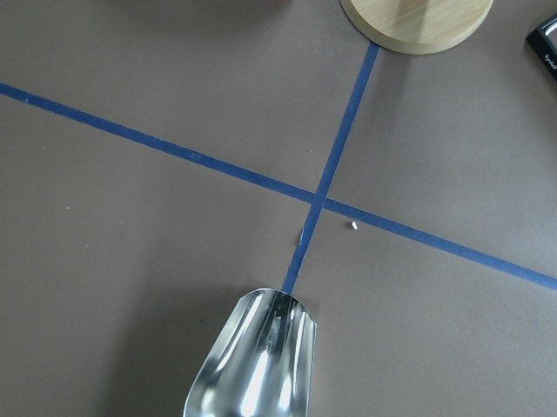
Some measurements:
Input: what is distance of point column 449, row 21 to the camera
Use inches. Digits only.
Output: 14.5
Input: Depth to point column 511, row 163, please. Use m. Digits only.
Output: 0.371
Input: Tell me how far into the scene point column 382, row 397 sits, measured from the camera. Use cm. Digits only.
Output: 35.5
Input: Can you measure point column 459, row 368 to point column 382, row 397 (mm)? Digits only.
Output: 73
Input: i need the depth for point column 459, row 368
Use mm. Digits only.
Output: 358
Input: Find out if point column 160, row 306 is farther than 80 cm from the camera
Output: nope
